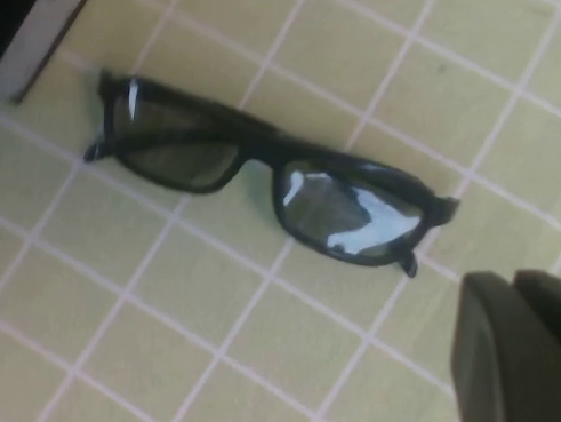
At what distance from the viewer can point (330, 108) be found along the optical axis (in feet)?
1.028

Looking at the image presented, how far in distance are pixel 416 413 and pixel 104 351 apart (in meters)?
0.139

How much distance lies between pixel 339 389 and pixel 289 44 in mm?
156

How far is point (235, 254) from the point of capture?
0.310 metres

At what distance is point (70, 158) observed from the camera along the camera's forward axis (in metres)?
0.316

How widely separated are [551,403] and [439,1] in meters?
0.267

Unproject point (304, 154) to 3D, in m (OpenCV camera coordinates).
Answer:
(0.010, -0.023, 0.283)

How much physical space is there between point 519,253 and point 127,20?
20.5 centimetres

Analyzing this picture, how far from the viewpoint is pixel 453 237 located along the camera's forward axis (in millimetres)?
307

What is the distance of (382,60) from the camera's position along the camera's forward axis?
314 mm

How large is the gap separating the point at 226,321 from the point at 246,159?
73 mm

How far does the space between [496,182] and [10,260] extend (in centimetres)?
22.0

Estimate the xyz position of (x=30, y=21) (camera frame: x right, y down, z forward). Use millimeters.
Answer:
(-105, -80, 288)

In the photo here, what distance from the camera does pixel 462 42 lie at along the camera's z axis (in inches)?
12.35

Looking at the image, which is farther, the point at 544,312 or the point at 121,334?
the point at 121,334

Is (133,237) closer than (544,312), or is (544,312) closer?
(544,312)

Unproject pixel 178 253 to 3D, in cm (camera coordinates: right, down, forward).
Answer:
(-4.6, 1.9, 31.1)

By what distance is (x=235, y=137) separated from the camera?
0.966 feet

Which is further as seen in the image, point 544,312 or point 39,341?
point 39,341

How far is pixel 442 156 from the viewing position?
1.015 ft

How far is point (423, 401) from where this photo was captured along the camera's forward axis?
0.302 metres
